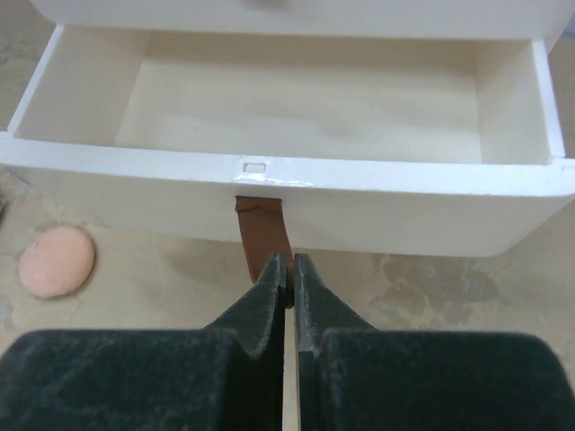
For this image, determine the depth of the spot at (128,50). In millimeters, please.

252 millimeters

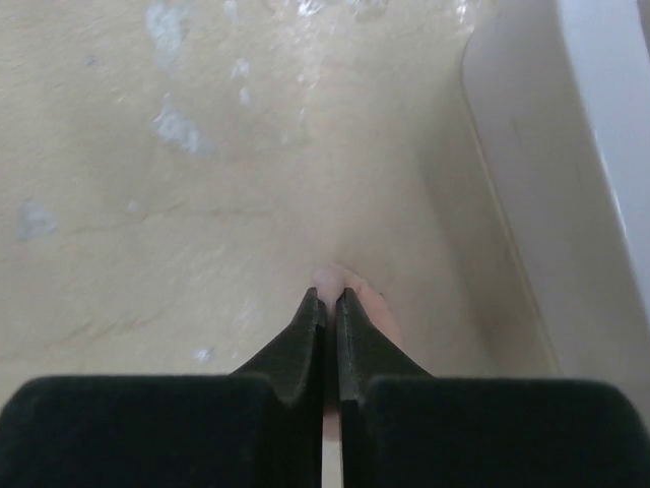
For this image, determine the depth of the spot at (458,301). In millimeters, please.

166 millimeters

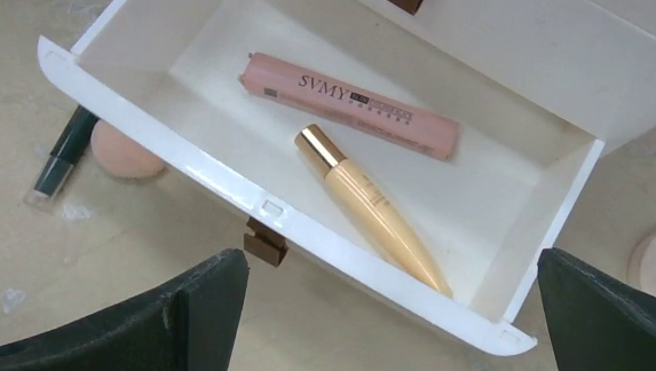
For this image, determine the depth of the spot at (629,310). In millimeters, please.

86 millimeters

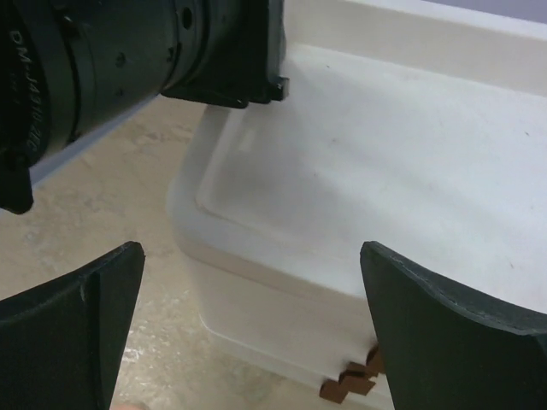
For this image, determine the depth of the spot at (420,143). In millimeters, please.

226 millimeters

